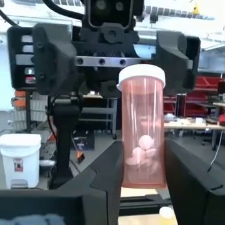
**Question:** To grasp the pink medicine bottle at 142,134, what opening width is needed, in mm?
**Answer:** 21 millimetres.

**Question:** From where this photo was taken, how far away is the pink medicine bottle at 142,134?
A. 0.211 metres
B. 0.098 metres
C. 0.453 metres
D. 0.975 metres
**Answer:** B.

